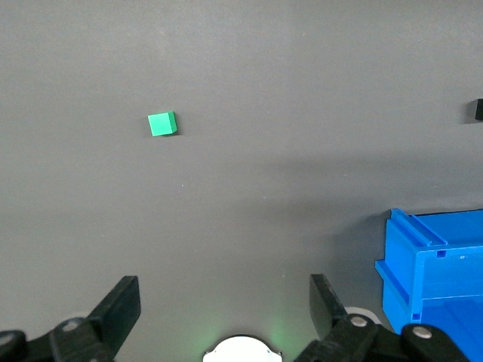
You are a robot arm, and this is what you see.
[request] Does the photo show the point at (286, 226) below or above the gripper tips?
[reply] above
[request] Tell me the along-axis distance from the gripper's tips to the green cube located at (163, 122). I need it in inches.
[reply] about 13.5 in
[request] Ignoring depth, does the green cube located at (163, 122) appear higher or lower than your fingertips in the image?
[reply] higher
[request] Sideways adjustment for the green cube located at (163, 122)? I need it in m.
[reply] left 0.126 m
